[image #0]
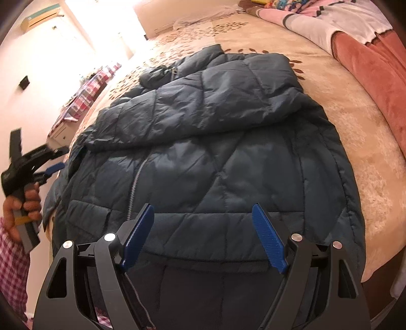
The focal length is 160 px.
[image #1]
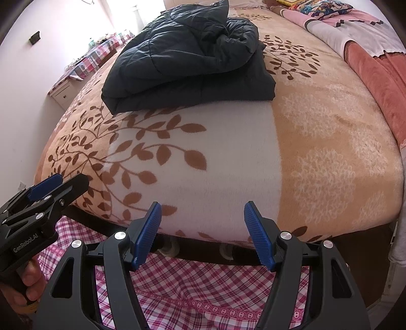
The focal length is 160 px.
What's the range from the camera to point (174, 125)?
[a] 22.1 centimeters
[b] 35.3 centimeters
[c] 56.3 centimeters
[a]

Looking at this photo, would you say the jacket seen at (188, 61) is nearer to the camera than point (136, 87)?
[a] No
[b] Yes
[b]

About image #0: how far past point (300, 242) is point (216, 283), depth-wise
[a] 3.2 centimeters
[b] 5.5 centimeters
[b]

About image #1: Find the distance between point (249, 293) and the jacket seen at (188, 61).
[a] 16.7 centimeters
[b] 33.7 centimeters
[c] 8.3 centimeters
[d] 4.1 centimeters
[b]

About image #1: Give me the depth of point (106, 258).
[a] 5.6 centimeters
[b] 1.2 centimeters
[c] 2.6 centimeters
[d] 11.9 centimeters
[a]

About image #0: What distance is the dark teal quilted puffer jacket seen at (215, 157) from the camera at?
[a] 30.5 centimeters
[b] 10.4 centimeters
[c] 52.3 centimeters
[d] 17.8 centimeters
[d]

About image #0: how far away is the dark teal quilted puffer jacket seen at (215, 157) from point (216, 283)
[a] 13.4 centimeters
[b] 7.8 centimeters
[a]

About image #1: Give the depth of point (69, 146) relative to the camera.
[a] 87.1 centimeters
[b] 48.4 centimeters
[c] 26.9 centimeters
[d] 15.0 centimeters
[c]

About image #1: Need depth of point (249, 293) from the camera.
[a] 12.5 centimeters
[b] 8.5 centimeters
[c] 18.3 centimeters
[c]

